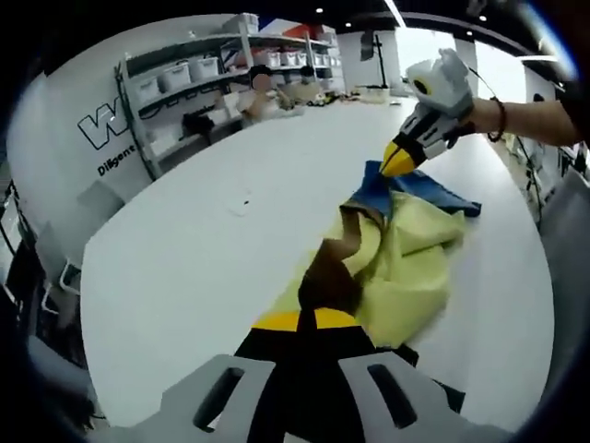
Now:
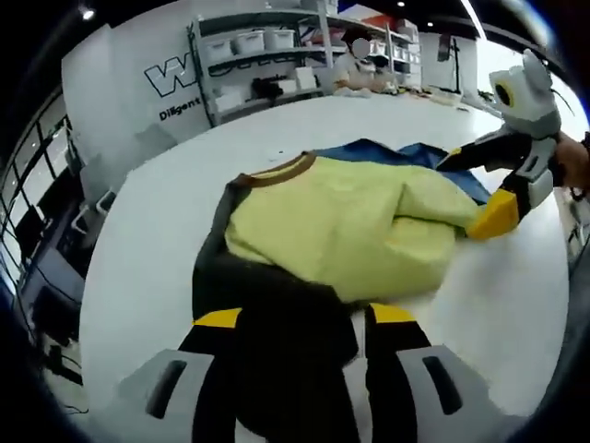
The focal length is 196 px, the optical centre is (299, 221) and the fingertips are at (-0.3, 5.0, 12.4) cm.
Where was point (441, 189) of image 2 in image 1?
[424, 214]
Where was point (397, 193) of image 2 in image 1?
[395, 237]
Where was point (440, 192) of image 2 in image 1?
[424, 218]
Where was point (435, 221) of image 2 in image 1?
[430, 247]
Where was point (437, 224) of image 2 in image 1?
[432, 249]
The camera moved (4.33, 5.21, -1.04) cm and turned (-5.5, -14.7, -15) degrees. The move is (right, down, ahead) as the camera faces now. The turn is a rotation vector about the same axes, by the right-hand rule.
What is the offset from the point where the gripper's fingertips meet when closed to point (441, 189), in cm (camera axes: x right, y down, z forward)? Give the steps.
In image 1: (424, 214)
Lens distortion: large, but it mostly cancels out here
Corrected for the turn = (424, 214) rotated by (5.5, 14.7, 15) degrees = (510, 239)
Disparity in x = 510 - 441 = 69 px
Pixels from centre = 510 - 299 = 211 px
Depth = (focal length × move right - pixels from centre × move ahead) / disparity = (196 × 4.33 - 211 × (-1.04)) / 69 = (848.68 - (-219.44)) / 69 = 1068.12 / 69 = 15.5 cm
Right of the camera ≈ 14.0 cm
Down from the camera ≈ -3.1 cm
Offset = (right, down, depth) - fingertips = (14.0, -3.1, 15.5) - (-0.3, 5.0, 12.4) = (14.3, -8.1, 3.1) cm
Is that point where the fingertips would close? no
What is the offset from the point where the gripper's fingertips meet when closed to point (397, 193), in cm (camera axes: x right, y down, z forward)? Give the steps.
In image 1: (395, 237)
Lens distortion: small
Corrected for the turn = (395, 237) rotated by (5.5, 14.7, 15) degrees = (459, 255)
Disparity in x = 459 - 397 = 62 px
Pixels from centre = 459 - 299 = 160 px
Depth = (focal length × move right - pixels from centre × move ahead) / disparity = (196 × 4.33 - 160 × (-1.04)) / 62 = (848.68 - (-166.4)) / 62 = 1015.08 / 62 = 16.4 cm
Right of the camera ≈ 9.0 cm
Down from the camera ≈ -2.6 cm
Offset = (right, down, depth) - fingertips = (9.0, -2.6, 16.4) - (-0.3, 5.0, 12.4) = (9.3, -7.6, 4.0) cm
Is that point where the fingertips would close? no
